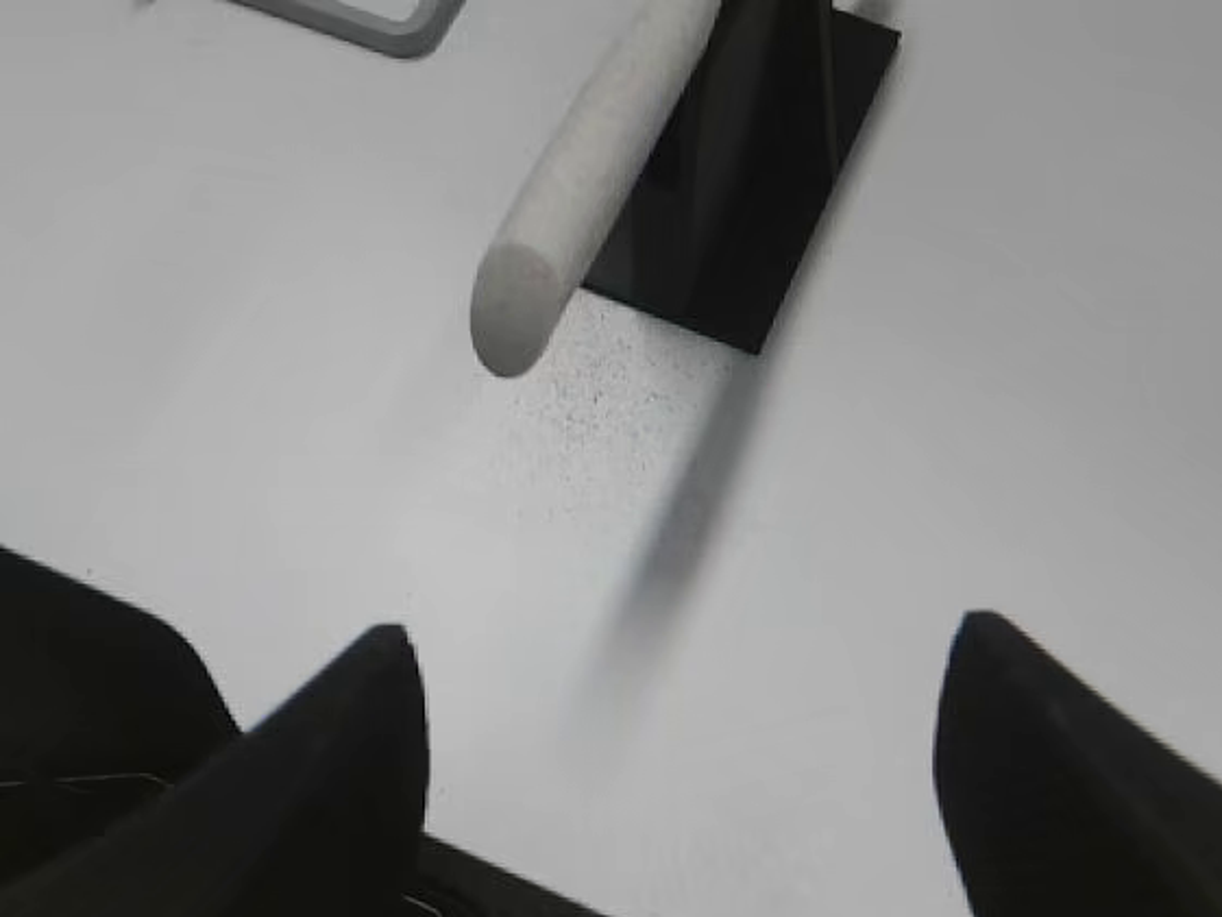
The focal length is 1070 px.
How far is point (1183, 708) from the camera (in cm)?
33.6
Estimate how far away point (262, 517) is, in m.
0.34
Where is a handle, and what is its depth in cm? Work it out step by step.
Pixel: (545, 249)
Opposite edges: (546, 153), (626, 197)
Apparent size = √((626 − 546)² + (197 − 153)²) = 91 px
Real size ≈ 1.9 cm
Distance = focal length × real size / apparent size = 1070 × 1.9 / 91 = 22.3 cm
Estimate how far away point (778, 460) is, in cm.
36.0
